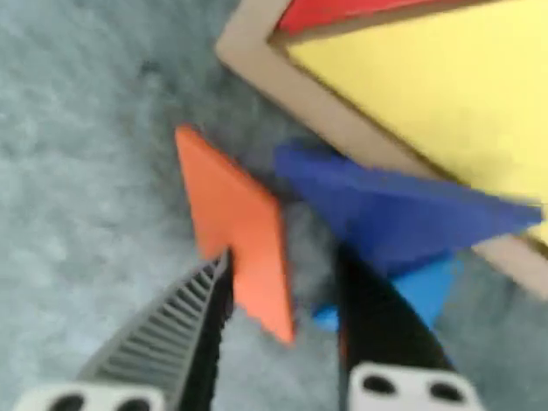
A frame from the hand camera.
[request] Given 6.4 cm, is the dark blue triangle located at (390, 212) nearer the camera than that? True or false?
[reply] False.
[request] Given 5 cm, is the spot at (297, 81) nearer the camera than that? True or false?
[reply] False.
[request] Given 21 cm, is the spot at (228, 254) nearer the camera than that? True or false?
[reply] True.
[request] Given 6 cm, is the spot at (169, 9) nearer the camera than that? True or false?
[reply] False.
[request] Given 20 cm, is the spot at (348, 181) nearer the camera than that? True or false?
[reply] True.
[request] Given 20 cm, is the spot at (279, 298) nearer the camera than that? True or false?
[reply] True.
